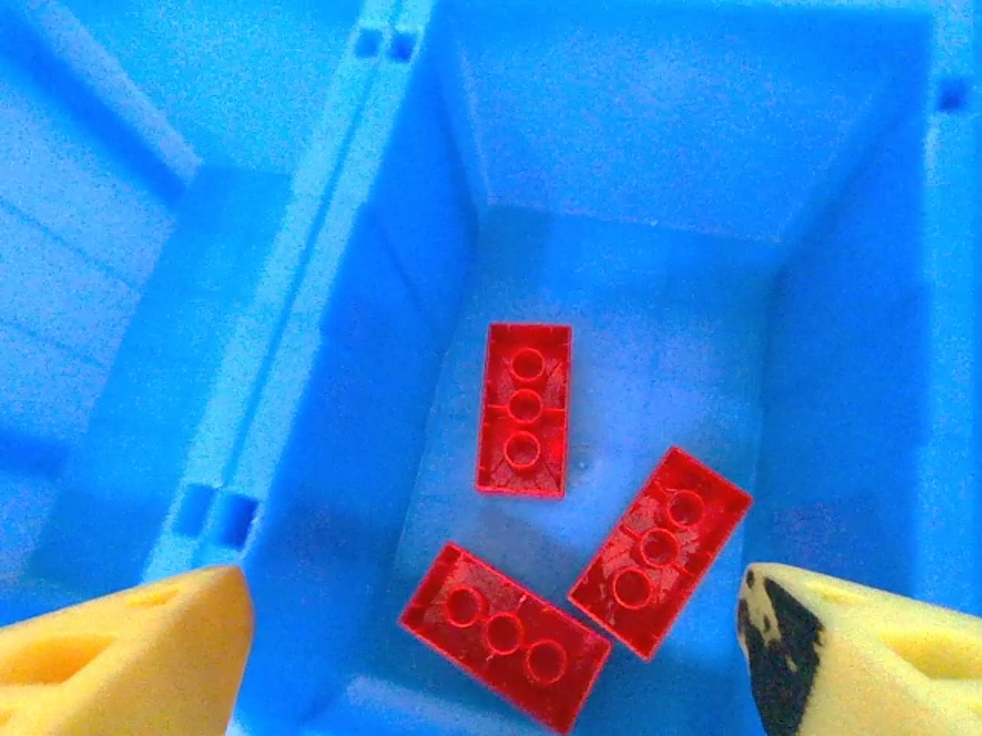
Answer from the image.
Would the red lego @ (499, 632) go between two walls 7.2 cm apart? Yes.
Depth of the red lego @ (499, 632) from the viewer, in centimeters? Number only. 20.0
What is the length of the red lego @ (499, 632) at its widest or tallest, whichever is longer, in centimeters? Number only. 6.4
